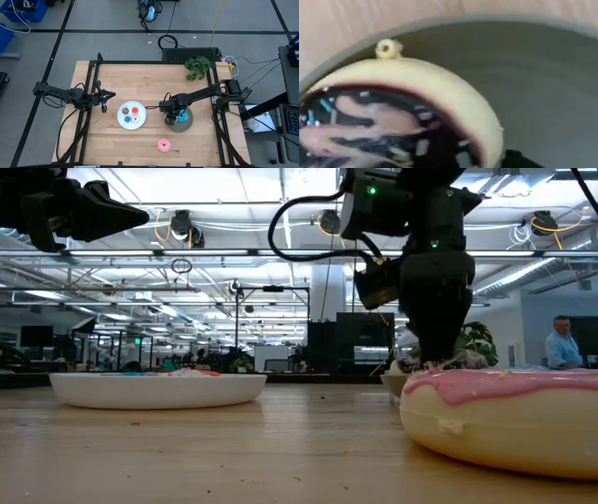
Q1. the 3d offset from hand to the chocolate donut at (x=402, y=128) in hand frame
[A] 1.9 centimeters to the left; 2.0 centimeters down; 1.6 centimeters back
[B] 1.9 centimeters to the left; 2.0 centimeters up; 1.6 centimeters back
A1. [B] 1.9 centimeters to the left; 2.0 centimeters up; 1.6 centimeters back

